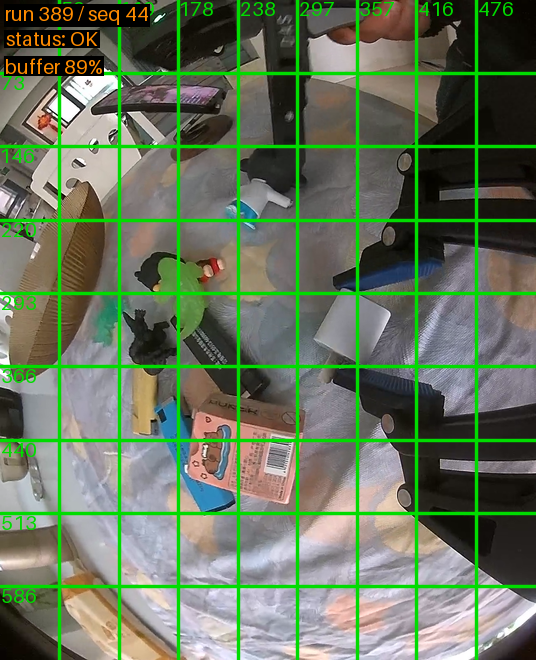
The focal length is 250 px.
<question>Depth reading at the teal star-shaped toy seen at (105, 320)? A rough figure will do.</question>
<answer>195 mm</answer>
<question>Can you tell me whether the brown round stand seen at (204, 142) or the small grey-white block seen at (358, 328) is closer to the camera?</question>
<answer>The small grey-white block</answer>
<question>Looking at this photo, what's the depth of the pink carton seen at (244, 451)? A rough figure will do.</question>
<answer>113 mm</answer>
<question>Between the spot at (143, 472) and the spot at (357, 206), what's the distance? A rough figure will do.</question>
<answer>252 mm</answer>
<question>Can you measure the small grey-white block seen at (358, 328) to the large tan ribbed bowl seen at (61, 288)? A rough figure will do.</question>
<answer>230 mm</answer>
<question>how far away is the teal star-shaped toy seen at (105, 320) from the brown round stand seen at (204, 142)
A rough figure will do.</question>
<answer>226 mm</answer>
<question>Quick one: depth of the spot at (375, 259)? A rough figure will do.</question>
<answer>86 mm</answer>
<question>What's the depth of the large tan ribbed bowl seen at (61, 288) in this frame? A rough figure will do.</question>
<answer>159 mm</answer>
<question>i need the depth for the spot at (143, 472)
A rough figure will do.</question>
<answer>160 mm</answer>
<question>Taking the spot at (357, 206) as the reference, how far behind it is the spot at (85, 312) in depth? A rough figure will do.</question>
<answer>67 mm</answer>
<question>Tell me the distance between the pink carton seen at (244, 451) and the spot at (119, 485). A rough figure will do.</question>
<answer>159 mm</answer>
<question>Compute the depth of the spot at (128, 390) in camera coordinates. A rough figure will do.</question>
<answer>183 mm</answer>
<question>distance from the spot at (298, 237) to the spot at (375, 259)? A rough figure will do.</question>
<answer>83 mm</answer>
